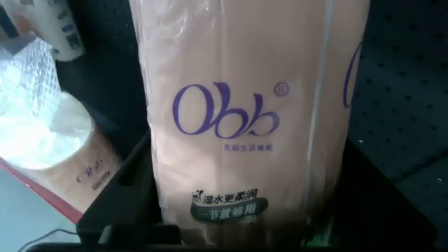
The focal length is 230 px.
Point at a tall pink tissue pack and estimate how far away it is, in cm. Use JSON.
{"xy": [249, 60], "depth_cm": 5.8}
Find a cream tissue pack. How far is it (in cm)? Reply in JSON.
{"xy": [57, 148], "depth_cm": 17.8}
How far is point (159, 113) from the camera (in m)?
0.07
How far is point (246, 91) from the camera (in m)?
0.06
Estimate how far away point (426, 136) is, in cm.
29.3
